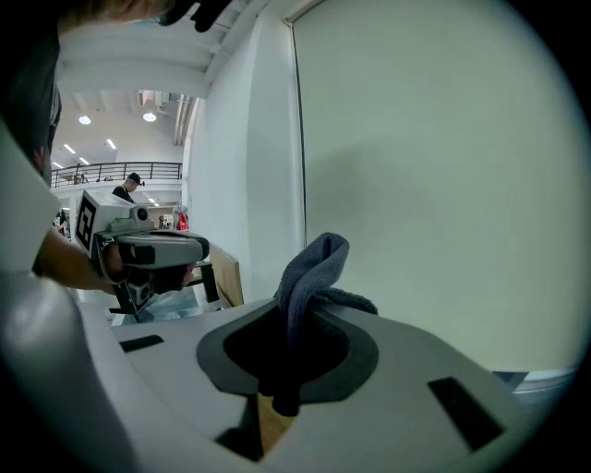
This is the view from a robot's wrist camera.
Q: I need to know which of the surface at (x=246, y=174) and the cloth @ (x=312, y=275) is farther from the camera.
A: surface at (x=246, y=174)
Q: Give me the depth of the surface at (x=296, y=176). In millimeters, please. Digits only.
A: 522
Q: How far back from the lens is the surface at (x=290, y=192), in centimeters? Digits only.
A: 51.8
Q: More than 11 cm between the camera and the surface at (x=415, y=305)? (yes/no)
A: yes
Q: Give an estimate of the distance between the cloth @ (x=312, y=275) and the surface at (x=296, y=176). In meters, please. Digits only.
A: 0.495
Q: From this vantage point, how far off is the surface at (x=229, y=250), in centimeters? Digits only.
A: 53.6
